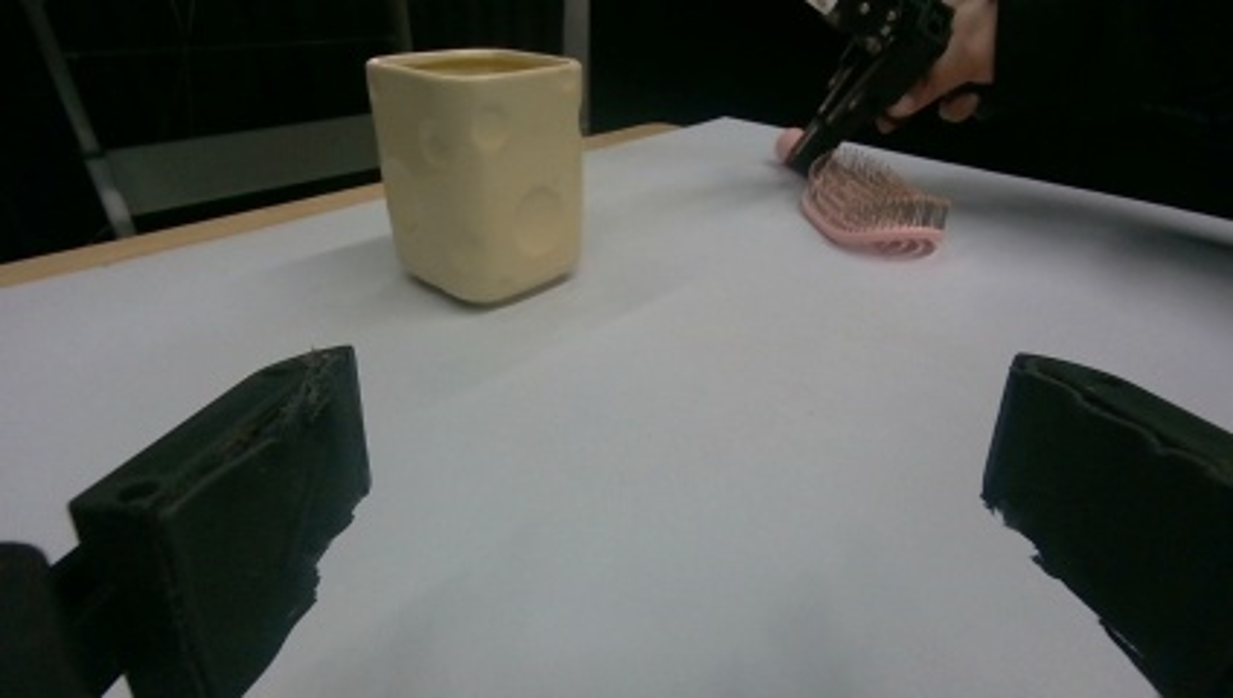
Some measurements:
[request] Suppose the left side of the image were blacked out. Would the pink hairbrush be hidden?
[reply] No.
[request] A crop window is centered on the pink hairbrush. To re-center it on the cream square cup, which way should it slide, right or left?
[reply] Left.
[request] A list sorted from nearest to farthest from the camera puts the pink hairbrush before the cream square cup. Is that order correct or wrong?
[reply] Wrong.
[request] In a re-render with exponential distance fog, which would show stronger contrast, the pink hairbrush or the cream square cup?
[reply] The cream square cup.
